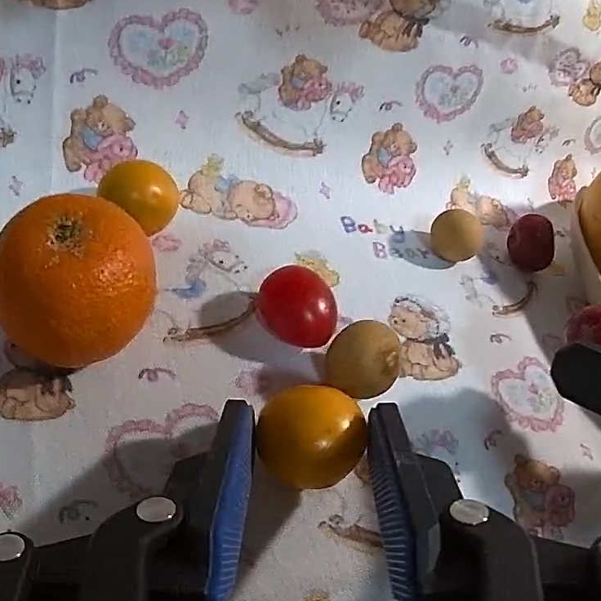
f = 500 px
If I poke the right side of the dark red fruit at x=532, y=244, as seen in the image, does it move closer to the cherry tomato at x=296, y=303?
Yes
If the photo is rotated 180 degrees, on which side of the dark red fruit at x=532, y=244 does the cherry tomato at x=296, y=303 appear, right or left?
Right
